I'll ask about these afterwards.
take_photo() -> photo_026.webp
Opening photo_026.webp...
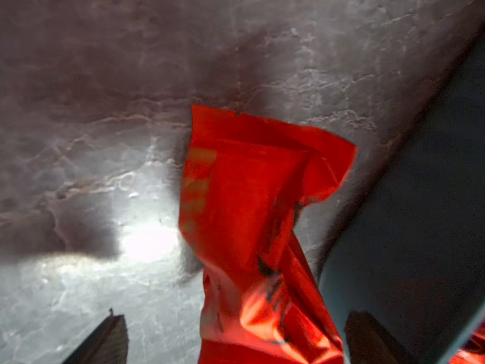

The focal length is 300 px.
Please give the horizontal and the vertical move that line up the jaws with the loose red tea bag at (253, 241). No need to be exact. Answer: Shift it 0 cm to the right and 3 cm up.
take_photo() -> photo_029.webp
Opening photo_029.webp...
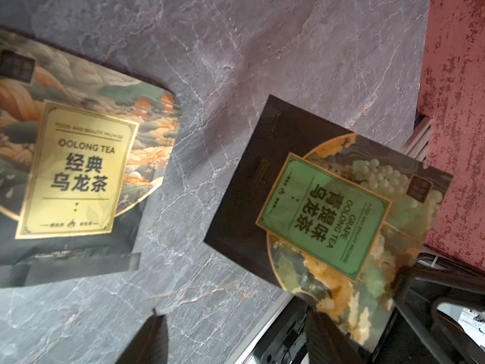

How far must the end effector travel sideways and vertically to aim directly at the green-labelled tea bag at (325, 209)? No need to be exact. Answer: Approximately 4 cm to the right and 1 cm up.
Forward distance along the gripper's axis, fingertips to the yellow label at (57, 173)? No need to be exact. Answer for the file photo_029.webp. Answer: Around 4 cm forward.
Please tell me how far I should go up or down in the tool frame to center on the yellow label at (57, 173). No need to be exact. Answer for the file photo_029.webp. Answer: About 3 cm up.
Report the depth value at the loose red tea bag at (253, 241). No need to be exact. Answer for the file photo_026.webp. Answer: Approximately 8 cm.
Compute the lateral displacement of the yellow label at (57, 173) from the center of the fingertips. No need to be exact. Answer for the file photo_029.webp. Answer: Should be 7 cm to the left.
